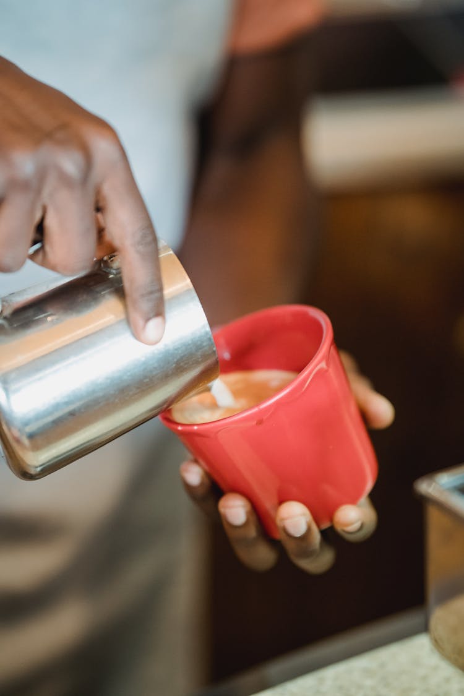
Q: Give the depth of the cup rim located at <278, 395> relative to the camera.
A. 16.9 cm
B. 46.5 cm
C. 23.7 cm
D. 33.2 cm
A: B
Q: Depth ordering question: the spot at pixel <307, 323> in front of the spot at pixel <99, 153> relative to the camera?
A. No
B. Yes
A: A
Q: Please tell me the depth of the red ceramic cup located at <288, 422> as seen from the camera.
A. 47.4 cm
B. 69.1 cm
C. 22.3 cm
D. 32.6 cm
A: A
